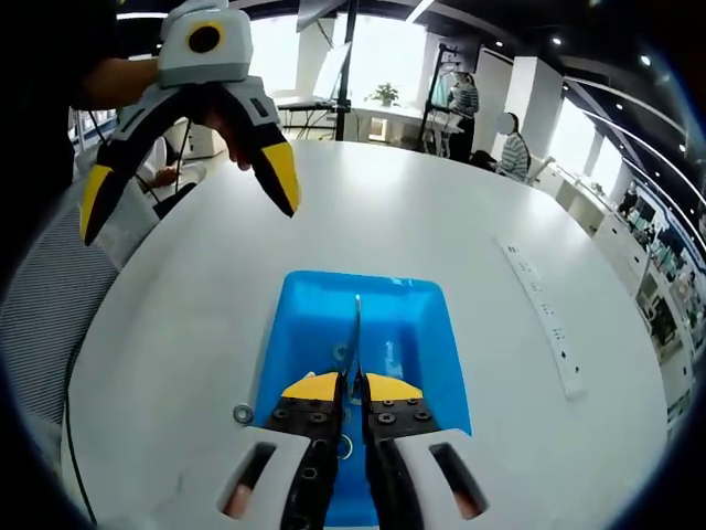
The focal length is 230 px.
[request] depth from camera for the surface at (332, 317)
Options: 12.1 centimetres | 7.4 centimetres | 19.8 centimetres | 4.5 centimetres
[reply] 19.8 centimetres
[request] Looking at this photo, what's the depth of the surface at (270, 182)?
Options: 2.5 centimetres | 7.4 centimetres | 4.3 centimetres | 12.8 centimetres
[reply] 12.8 centimetres
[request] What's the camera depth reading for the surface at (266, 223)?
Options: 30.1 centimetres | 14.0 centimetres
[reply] 30.1 centimetres
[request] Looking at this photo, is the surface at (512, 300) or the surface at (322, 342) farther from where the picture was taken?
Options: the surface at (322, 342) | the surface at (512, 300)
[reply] the surface at (512, 300)
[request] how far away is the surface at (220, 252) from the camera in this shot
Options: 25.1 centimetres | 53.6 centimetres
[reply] 25.1 centimetres
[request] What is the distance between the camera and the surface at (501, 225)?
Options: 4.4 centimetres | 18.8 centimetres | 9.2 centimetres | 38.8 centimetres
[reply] 38.8 centimetres
